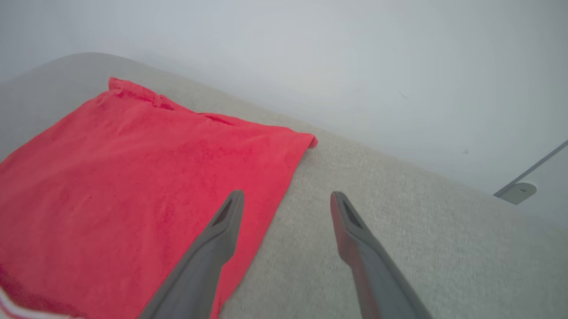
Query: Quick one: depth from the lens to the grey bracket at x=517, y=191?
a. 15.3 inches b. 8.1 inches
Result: a
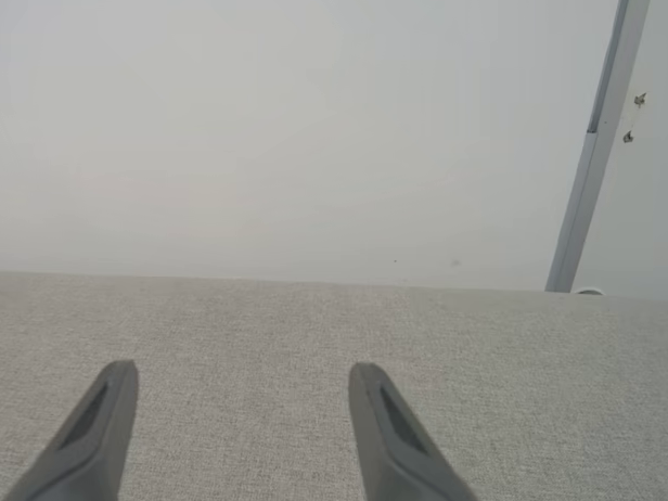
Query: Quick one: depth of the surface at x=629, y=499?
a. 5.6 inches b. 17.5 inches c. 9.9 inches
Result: c
